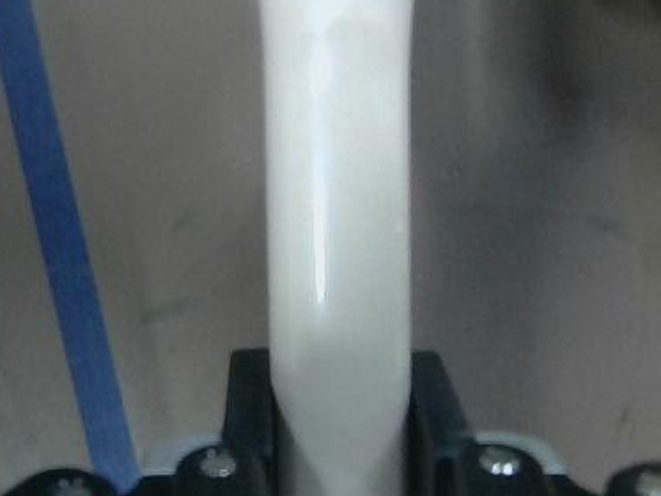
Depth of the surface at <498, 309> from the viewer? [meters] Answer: Its depth is about 0.206 m.
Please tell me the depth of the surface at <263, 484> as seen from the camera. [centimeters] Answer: The depth is 10.9 cm.
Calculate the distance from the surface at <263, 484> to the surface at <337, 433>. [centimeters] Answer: I get 3.2 cm.
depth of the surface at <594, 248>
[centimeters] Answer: Roughly 21.0 cm.
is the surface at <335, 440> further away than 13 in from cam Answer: no
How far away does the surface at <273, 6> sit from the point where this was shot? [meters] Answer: 0.133 m from the camera.
